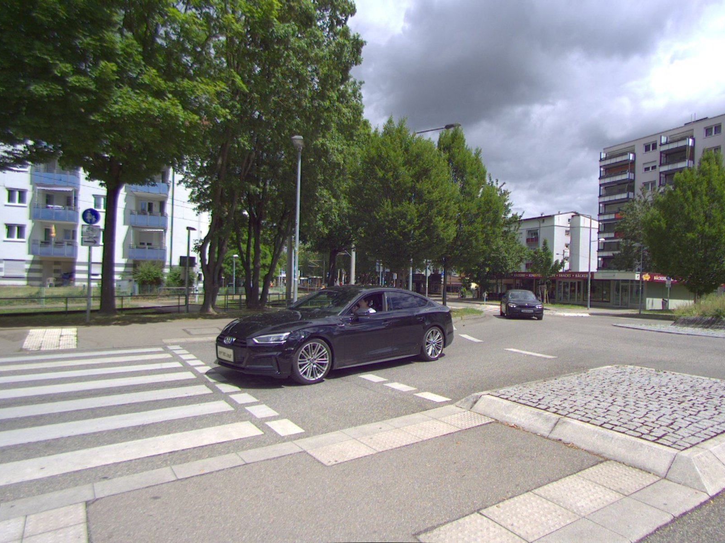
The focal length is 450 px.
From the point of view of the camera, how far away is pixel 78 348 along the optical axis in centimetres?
900

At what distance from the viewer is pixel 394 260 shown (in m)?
16.7

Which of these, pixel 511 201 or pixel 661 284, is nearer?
pixel 661 284

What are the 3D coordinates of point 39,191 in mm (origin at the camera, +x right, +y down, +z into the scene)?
(-25824, -6162, 37127)

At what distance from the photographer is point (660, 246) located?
29.4 meters

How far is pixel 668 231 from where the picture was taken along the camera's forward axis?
28.2m

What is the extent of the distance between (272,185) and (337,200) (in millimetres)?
3031

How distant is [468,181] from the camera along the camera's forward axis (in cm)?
2069

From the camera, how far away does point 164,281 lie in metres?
37.3

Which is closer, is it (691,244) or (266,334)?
(266,334)

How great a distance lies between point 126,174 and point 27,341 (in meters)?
6.60

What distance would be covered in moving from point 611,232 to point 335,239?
177 ft

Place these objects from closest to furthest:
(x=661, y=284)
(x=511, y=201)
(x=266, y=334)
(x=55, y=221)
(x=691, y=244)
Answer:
(x=266, y=334) → (x=691, y=244) → (x=55, y=221) → (x=661, y=284) → (x=511, y=201)

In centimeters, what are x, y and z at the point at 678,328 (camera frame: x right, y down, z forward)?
(898, 156, 1225)

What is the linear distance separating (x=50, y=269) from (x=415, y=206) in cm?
3527

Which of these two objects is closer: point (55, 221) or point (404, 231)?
point (404, 231)

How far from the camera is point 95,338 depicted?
9.95m

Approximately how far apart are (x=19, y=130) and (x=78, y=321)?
4.53 metres

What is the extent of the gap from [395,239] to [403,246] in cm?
41

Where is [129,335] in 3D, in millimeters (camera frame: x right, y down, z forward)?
(-5282, 1406, 10410)

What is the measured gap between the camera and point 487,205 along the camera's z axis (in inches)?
828

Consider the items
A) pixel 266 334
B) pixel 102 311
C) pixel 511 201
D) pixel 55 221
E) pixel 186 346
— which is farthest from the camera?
pixel 511 201

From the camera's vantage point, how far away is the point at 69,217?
36625 mm
